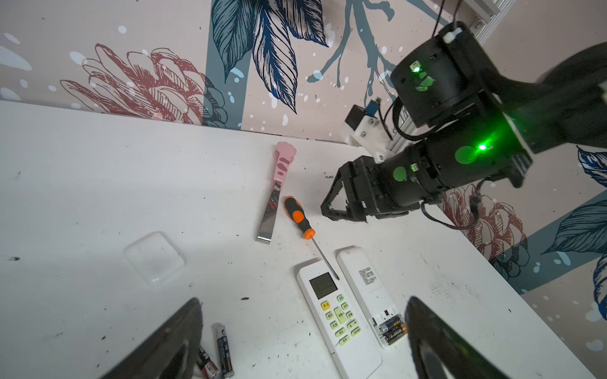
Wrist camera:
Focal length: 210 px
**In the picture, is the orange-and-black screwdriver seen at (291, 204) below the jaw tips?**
No.

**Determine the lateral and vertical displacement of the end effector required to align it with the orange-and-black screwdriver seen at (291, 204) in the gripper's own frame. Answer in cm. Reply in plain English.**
It's 1.4 cm to the left and 10.2 cm down.

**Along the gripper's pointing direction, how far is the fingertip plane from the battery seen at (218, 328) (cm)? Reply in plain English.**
7.4 cm in the pointing direction.

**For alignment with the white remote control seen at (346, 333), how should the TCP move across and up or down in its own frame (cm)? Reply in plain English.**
The in-plane displacement from the gripper axis to the white remote control seen at (346, 333) amounts to 5.5 cm to the right and 17.4 cm down.

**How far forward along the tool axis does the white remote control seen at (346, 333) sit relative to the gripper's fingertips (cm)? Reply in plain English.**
The white remote control seen at (346, 333): 9.1 cm.

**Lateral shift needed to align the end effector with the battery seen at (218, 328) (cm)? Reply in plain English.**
It comes to 8.5 cm to the left.

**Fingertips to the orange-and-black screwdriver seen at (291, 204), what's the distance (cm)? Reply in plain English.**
27.0 cm, roughly.

